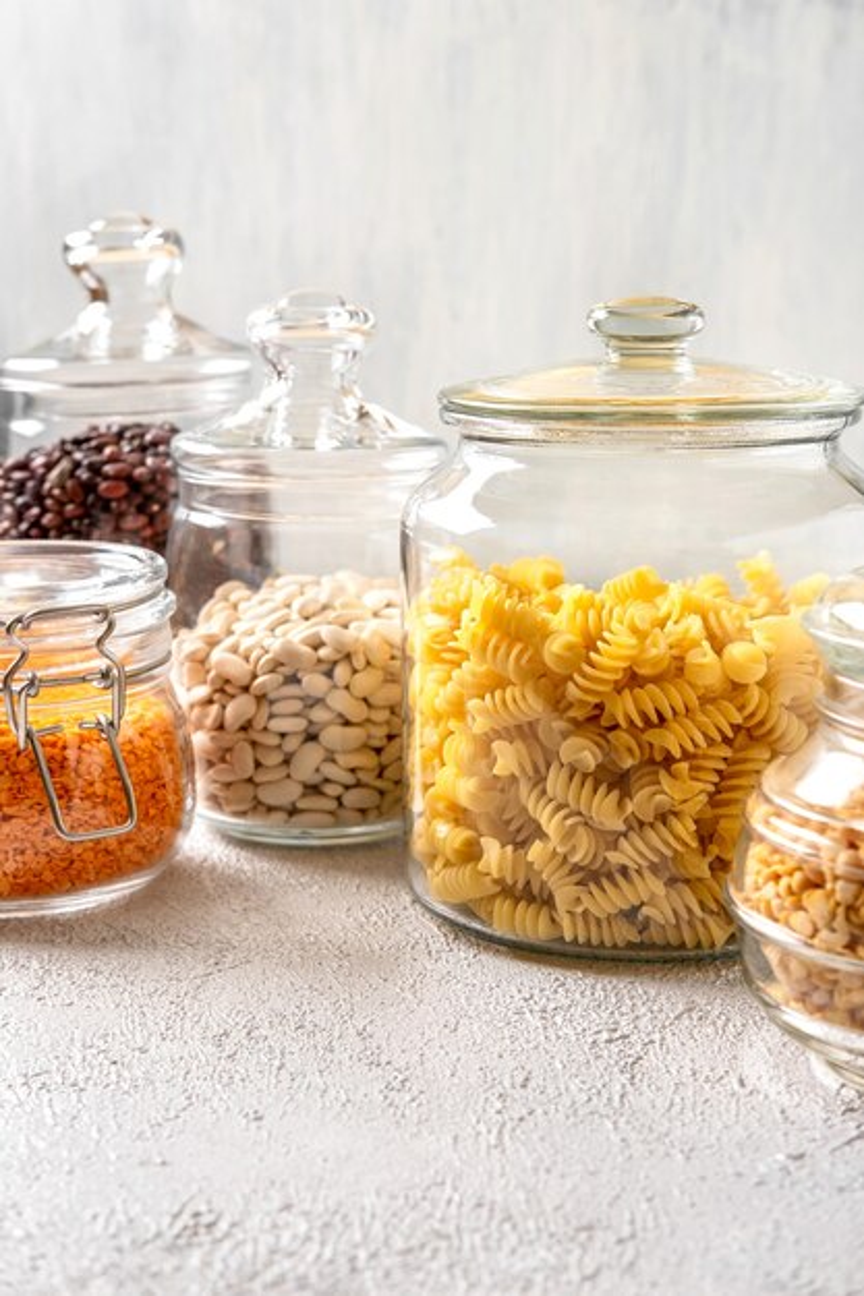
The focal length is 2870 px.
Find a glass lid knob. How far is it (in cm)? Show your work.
Location: (309, 328)
Edges: (247, 332), (373, 326)
Apparent size = √((373 - 247)² + (332 - 326)²) = 126 px
Physical size ≈ 4.9 cm
Distance = focal length × physical size / apparent size = 2870 × 4.9 / 126 = 111.6 cm
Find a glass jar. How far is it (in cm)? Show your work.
Location: (295, 591)
Edges: (291, 839), (303, 292)
Apparent size = √((303 - 291)² + (839 - 292)²) = 547 px
Physical size ≈ 21.0 cm
Distance = focal length × physical size / apparent size = 2870 × 21.0 / 547 = 110.2 cm
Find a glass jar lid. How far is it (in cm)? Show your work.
Location: (307, 404)
Edges: (177, 458), (357, 386)
Apparent size = √((357 - 177)² + (458 - 386)²) = 194 px
Physical size ≈ 7.5 cm
Distance = focal length × physical size / apparent size = 2870 × 7.5 / 194 = 111.0 cm
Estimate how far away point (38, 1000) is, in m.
0.962
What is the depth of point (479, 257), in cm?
128.9
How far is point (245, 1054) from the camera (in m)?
0.923
